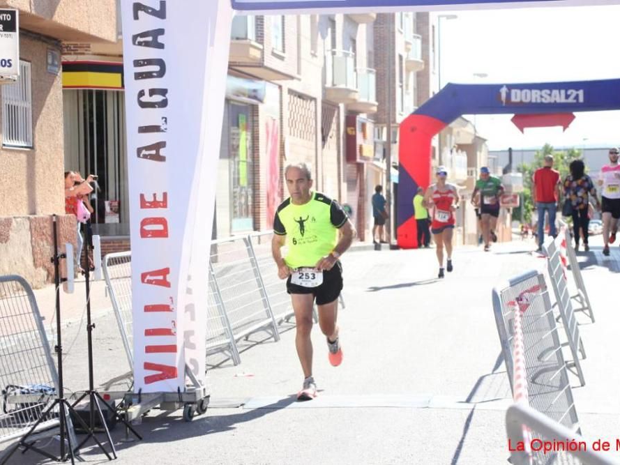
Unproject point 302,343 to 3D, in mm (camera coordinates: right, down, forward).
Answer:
(-60, 868, 8884)

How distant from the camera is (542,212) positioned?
69.8 ft

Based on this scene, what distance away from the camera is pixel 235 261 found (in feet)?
39.5

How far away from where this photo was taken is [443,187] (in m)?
18.2

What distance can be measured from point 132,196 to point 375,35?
42.7 meters

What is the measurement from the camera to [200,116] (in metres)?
7.90

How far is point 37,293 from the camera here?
17.4m

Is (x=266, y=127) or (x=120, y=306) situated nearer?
(x=120, y=306)

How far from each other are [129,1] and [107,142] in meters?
17.2

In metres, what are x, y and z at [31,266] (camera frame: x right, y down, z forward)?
(-4.38, 0.54, 17.89)

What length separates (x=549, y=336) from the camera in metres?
6.70

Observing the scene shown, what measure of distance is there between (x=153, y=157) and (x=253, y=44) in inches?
756

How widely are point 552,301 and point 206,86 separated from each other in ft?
24.2

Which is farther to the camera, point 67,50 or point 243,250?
point 67,50

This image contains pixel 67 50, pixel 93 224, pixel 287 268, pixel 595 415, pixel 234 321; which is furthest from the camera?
pixel 93 224

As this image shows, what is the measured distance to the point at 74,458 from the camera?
6910mm

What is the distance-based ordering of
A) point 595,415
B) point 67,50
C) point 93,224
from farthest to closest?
1. point 93,224
2. point 67,50
3. point 595,415

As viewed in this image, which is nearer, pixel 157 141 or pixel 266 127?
pixel 157 141

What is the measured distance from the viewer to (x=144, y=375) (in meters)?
8.04

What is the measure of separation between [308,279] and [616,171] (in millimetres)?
13557

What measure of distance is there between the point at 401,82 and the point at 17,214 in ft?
120

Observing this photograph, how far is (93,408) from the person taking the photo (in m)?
7.30

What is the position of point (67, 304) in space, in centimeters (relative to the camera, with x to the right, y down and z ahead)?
(-328, 97, 1538)
